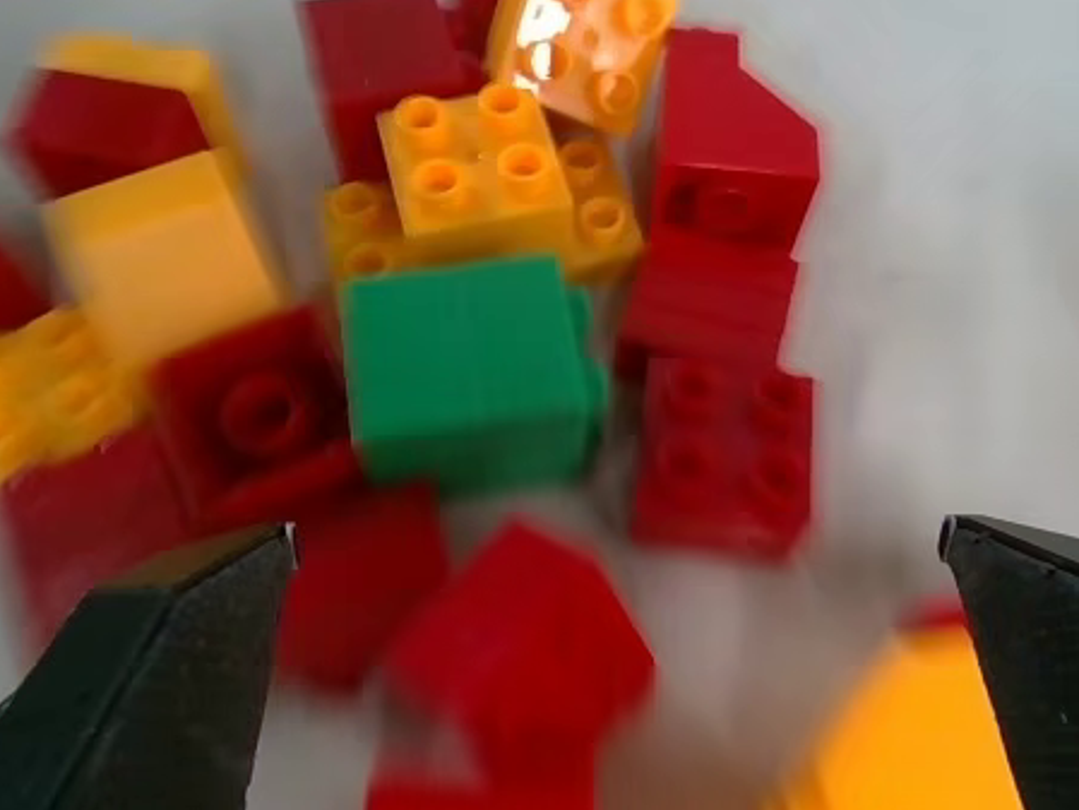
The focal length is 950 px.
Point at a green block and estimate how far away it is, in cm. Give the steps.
Position in the image: (479, 390)
Edge pixels: (350, 389), (596, 365)
Apparent size = sqrt((596 - 350)^2 + (389 - 365)^2) = 247 px
True size ≈ 3.8 cm
Depth = focal length * true size / apparent size = 950 * 3.8 / 247 = 14.6 cm
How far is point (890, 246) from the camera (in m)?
0.193
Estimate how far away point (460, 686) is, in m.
0.126
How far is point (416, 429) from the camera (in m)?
0.141
